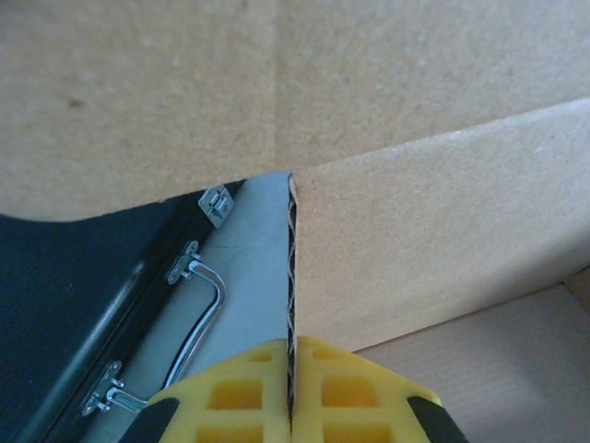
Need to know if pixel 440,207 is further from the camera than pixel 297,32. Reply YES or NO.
YES
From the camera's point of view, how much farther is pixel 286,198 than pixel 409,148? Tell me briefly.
24.6 cm farther.
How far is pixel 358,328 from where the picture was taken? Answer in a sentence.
It's 16.5 cm away.
